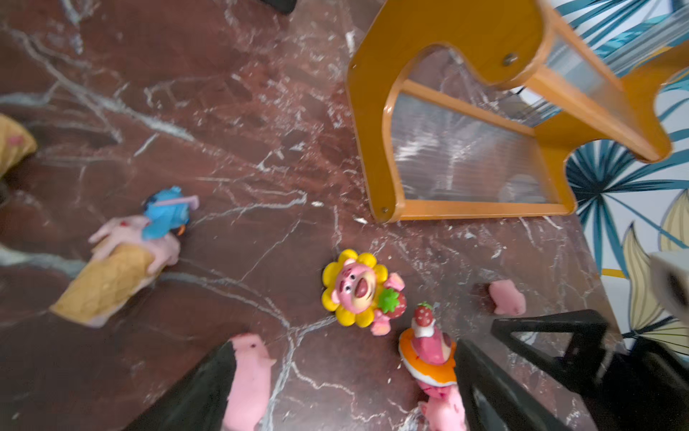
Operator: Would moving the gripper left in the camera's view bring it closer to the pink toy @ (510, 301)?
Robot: No
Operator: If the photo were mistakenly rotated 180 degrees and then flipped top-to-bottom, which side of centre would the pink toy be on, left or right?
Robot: Left
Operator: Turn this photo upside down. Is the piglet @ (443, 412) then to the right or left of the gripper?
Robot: Left
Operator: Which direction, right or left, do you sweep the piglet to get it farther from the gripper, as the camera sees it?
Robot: Right
